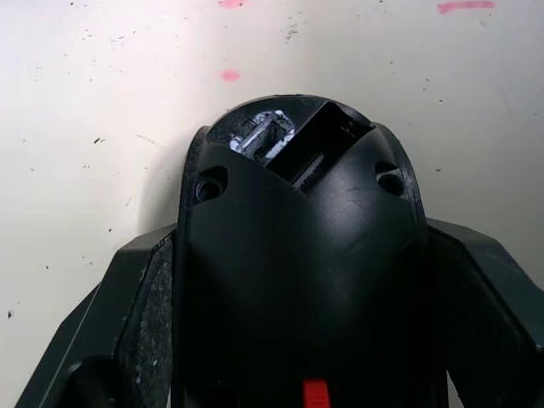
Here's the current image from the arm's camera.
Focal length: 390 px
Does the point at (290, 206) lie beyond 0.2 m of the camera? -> nope
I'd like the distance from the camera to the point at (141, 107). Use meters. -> 0.135 m
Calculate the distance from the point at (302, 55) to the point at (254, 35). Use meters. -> 0.021 m
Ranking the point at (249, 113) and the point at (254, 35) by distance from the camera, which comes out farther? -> the point at (254, 35)
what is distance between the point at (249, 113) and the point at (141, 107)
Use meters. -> 0.053 m
